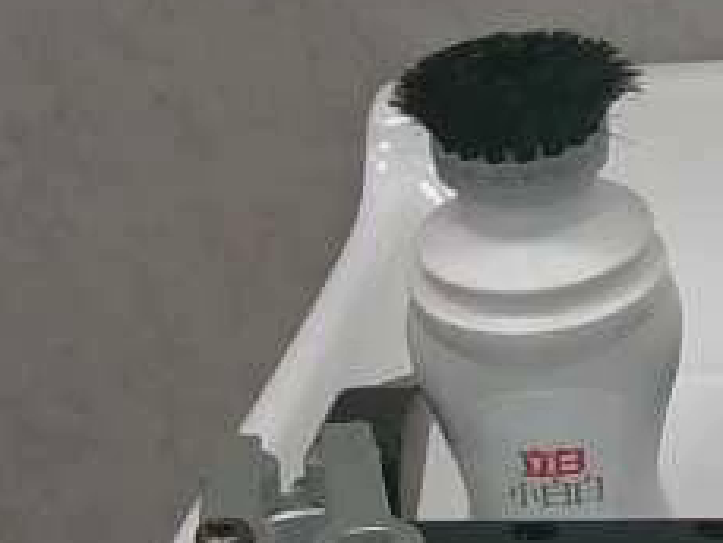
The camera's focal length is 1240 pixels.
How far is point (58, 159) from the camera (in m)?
0.455
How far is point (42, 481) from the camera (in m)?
0.517
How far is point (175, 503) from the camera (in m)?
0.511
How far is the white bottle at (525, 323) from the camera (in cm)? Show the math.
Physical size ≈ 4.0 cm
Endpoints: (408, 323), (680, 323)
Size in the image = 680 - 408 = 272 px
Depth = focal length * physical size / size in the image = 1240 * 4.0 / 272 = 18.2 cm
